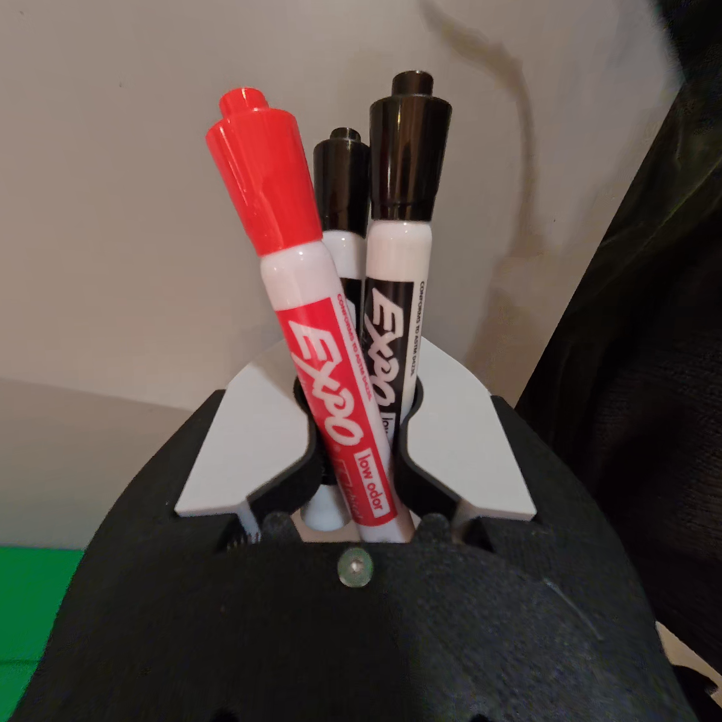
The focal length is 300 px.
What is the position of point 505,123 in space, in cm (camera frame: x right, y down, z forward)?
(6.2, -10.3, 13.1)

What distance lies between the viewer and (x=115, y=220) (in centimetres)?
11.6

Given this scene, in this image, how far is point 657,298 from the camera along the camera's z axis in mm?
211

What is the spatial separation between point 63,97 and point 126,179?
27 millimetres

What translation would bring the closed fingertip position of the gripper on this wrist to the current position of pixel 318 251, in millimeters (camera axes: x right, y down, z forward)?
(-7, -14, -80)

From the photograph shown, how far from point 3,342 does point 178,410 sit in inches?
2.69

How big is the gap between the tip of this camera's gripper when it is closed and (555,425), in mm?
203

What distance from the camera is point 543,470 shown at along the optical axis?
71 mm

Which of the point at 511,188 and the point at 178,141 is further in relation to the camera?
the point at 511,188

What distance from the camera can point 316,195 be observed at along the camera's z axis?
0.09 m

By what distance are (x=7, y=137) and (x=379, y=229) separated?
136 millimetres

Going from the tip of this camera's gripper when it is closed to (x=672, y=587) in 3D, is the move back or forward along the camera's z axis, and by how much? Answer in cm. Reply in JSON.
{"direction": "forward", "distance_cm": 5.3}

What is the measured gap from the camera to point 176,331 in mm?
133

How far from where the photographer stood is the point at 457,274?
0.15 meters

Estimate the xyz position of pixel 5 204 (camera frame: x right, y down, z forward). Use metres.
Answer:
(-0.127, -0.056, 0.108)

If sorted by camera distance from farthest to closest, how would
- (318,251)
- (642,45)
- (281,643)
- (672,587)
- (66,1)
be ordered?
1. (672,587)
2. (642,45)
3. (66,1)
4. (318,251)
5. (281,643)

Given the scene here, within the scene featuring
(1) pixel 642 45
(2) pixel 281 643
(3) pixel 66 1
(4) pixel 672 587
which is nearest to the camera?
(2) pixel 281 643

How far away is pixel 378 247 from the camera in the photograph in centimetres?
7.4

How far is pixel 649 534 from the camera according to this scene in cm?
20.9

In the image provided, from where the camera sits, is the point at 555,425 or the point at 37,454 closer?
the point at 37,454

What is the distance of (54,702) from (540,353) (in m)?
0.20

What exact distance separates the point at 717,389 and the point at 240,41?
0.29 m

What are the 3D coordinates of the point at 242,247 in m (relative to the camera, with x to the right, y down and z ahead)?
(-0.050, -0.048, 0.127)

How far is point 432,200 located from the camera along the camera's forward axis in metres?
0.07

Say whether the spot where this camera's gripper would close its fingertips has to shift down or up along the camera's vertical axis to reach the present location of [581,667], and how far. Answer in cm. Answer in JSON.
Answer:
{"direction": "down", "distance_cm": 5.0}

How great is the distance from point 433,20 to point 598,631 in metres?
0.18

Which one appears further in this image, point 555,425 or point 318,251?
point 555,425
